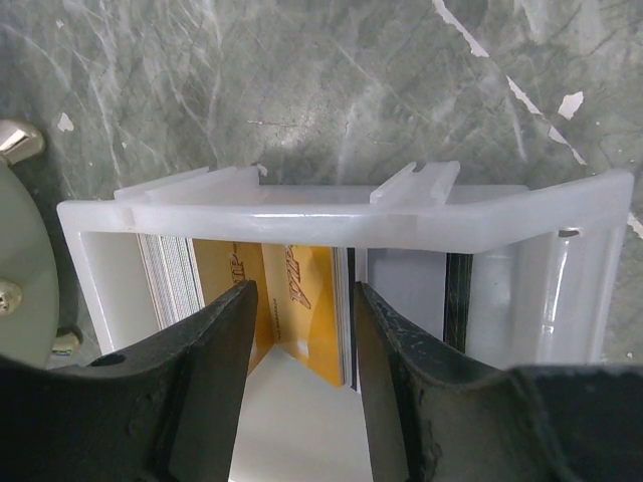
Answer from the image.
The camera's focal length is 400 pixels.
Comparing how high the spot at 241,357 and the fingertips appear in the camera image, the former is lower.
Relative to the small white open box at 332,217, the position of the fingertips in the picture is lower.
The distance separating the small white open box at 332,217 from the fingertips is 0.057 m.
